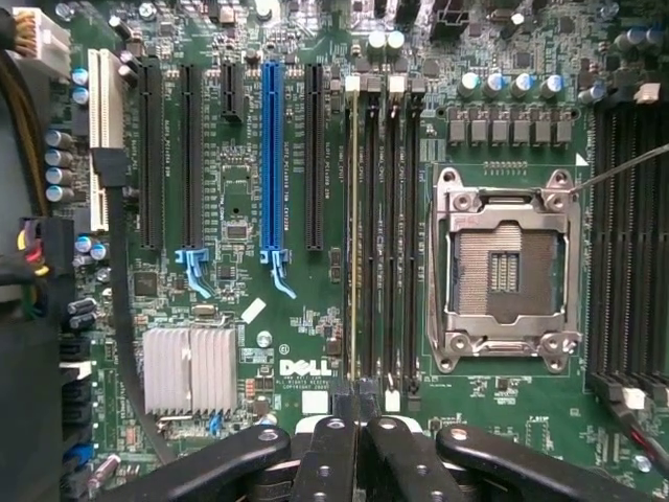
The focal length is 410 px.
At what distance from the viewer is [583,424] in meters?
0.211

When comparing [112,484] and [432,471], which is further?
[112,484]

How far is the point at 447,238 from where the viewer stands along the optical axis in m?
0.203

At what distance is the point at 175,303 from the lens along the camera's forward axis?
0.212 m

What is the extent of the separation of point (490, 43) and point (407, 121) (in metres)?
0.058

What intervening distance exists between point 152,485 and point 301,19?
0.677 ft

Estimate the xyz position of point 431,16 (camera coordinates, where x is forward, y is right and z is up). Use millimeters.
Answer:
(203, 49, 119)

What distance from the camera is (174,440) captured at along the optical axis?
0.214m

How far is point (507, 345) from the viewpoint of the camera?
0.204 m

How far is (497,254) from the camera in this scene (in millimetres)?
205

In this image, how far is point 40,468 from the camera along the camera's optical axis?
17.8 centimetres

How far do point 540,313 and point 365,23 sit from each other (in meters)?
0.169

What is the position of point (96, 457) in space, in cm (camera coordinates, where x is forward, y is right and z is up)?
(21.6, -12.6, -10.7)

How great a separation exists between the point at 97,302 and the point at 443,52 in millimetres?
218

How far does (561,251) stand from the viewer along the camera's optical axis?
0.205m

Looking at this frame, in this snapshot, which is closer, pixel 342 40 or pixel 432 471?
pixel 432 471

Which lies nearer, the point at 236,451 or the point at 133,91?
the point at 236,451

